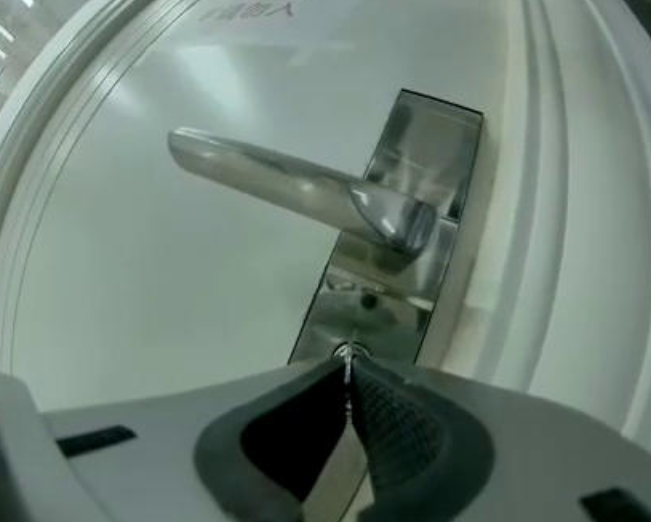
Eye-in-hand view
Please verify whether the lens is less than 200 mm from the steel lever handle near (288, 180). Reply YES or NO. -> YES
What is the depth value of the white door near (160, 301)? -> 166 mm
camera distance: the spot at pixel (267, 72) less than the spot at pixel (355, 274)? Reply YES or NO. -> NO
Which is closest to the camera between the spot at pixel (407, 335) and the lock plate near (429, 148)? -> the spot at pixel (407, 335)
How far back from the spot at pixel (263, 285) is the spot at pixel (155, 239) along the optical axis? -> 26 mm
